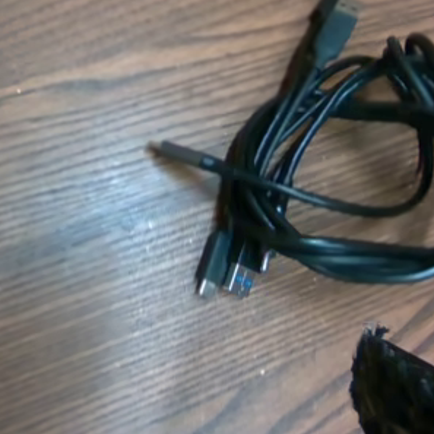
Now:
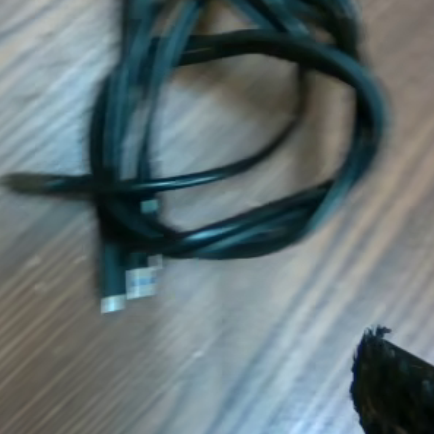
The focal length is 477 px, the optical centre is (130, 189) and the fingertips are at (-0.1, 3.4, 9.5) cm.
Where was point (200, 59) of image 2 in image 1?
[352, 117]
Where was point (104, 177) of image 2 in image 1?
[247, 170]
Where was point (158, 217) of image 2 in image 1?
[284, 219]
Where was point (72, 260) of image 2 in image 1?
[183, 238]
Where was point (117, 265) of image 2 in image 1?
[224, 255]
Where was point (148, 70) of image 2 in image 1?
[305, 111]
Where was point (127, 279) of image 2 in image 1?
[229, 270]
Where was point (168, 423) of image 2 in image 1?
[212, 425]
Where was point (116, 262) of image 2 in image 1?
[223, 252]
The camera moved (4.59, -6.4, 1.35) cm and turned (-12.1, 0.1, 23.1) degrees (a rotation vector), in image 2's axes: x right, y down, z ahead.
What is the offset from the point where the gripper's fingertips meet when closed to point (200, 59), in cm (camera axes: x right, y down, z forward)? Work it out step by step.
Same point in image 1: (352, 117)
Lens distortion: small
Corrected for the turn = (352, 117) rotated by (12.1, -0.1, -23.1) degrees = (297, -78)
Parallax in y = -78 − 59 = -137 px
Pixels from centre = -78 − 189 = -267 px
Depth = (focal length × move down − pixels from centre × move ahead) ÷ parallax = (477 × (-6.4) − (-267) × 1.35) ÷ (-137) = (-3052.8 − (-360.45)) ÷ (-137) = -2692.35 ÷ (-137) = 19.7 cm
Right of the camera = (x − centre x) × depth ÷ focal length = (200 − 130) × 19.7 ÷ 477 = 2.9 cm
Down from the camera = (y − centre y) × depth ÷ focal length = (59 − 189) × 19.7 ÷ 477 = -5.4 cm
Offset = (right, down, depth) − fingertips = (2.9, -5.4, 19.7) − (-0.1, 3.4, 9.5) = (3.0, -8.8, 10.2) cm
Would the fingertips close on that exact spot? no
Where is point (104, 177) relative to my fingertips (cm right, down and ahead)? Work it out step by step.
Same point in image 1: (247, 170)
Lens distortion: small
Corrected for the turn = (247, 170) rotated by (12.1, -0.1, -23.1) degrees = (213, 23)
Parallax in y = 23 − 177 = -154 px
Pixels from centre = 23 − 189 = -166 px
Depth = (focal length × move down − pixels from centre × move ahead) ÷ parallax = (477 × (-6.4) − (-166) × 1.35) ÷ (-154) = (-3052.8 − (-224.1)) ÷ (-154) = -2828.7 ÷ (-154) = 18.4 cm
Right of the camera = (x − centre x) × depth ÷ focal length = (104 − 130) × 18.4 ÷ 477 = -1.0 cm
Down from the camera = (y − centre y) × depth ÷ focal length = (177 − 189) × 18.4 ÷ 477 = -0.5 cm
Offset = (right, down, depth) − fingertips = (-1.0, -0.5, 18.4) − (-0.1, 3.4, 9.5) = (-0.9, -3.9, 8.9) cm
Would the fingertips close on that exact spot? no
